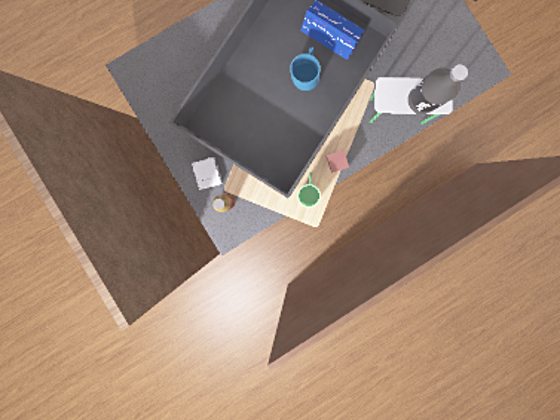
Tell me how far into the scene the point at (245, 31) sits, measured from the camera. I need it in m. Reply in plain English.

The distance between the lens and the point at (245, 31) is 1.35 m.

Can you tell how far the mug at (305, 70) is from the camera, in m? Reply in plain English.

From the viewpoint of this photo, the mug at (305, 70) is 1.36 m away.

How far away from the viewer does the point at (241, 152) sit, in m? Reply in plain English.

As far as I can tell, the point at (241, 152) is 1.39 m from the camera.

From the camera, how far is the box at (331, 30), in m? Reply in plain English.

The distance between the lens and the box at (331, 30) is 1.26 m.

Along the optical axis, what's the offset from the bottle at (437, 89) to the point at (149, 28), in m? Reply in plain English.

The depth of the point at (149, 28) exceeds that of the bottle at (437, 89) by 1.31 m.

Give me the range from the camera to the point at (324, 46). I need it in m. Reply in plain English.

The point at (324, 46) is at a depth of 1.35 m.

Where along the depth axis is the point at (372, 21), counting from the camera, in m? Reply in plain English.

Looking through the camera, the point at (372, 21) is about 1.29 m away.

